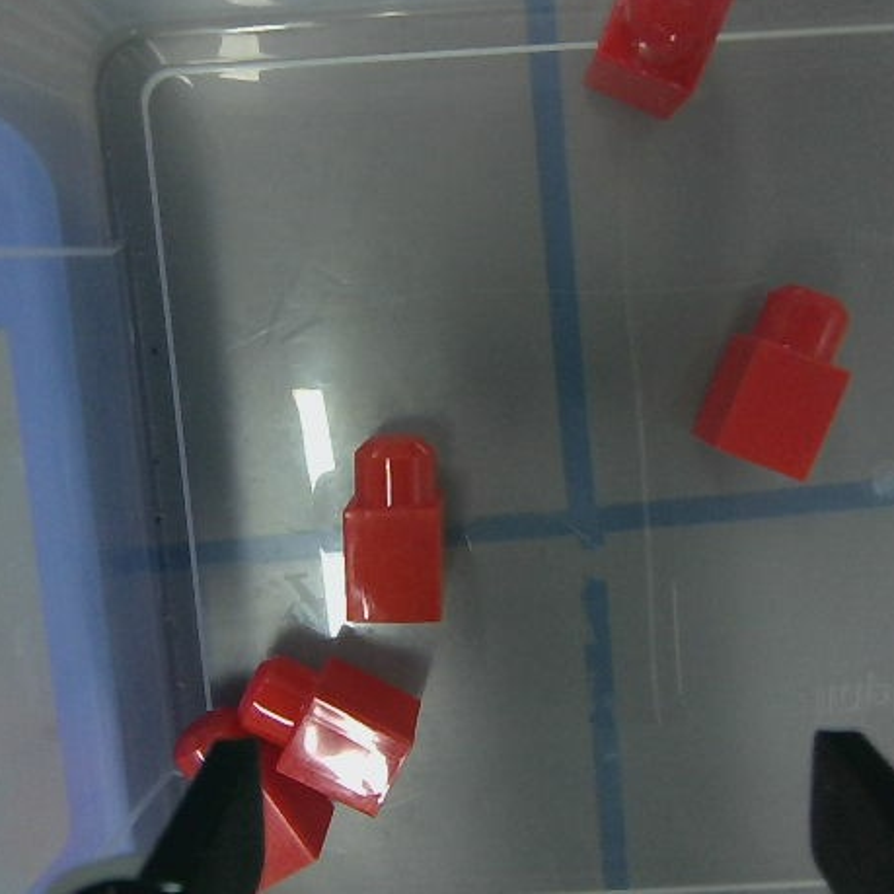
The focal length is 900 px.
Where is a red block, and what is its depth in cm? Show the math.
Pixel: (670, 8)
Endpoints: (613, 10), (710, 52)
Size in the image = √((710 − 613)² + (52 − 10)²) = 106 px
True size ≈ 3.0 cm
Distance = focal length × true size ÷ size in the image = 900 × 3.0 ÷ 106 = 25.5 cm
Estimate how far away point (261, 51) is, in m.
0.30
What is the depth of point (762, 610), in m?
0.33
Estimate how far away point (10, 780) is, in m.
0.24
